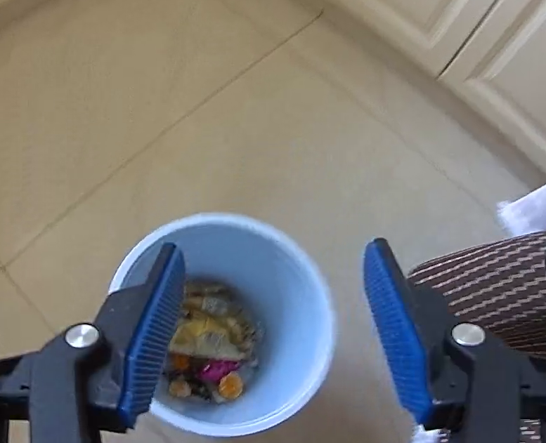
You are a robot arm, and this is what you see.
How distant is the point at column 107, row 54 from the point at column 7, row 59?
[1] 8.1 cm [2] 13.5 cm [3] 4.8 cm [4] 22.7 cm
[4] 22.7 cm
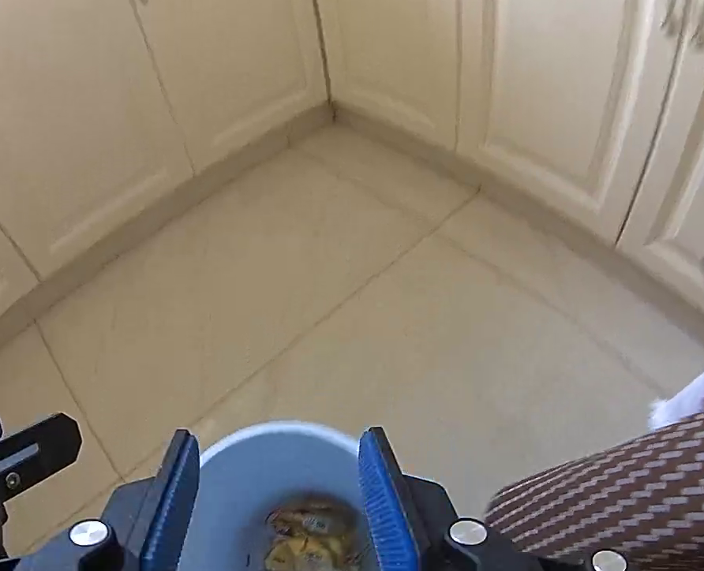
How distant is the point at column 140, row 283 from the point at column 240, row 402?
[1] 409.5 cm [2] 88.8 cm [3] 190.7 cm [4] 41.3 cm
[4] 41.3 cm
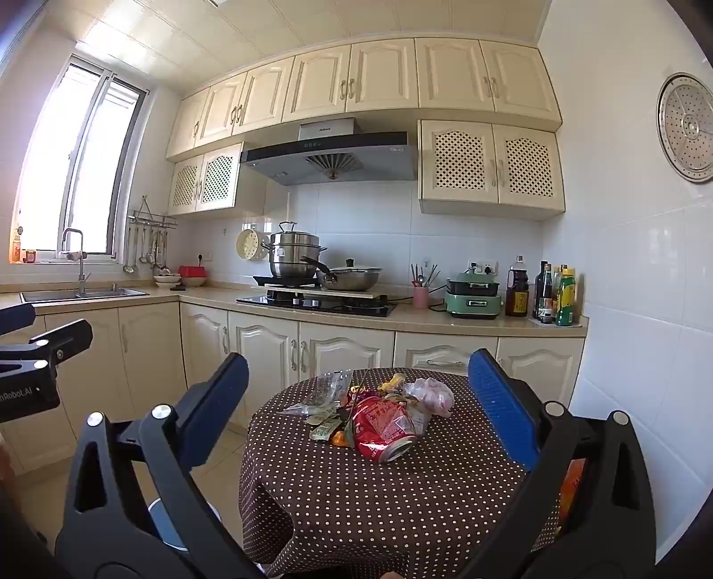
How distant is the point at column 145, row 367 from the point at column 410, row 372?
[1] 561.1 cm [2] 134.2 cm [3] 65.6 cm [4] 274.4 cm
[2] 134.2 cm
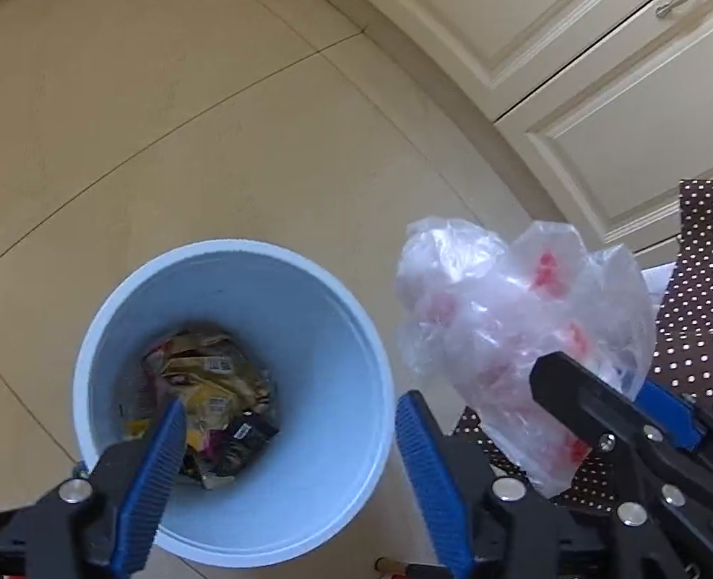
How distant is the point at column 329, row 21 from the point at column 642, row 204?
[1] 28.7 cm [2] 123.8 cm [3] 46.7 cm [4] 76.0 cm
[4] 76.0 cm
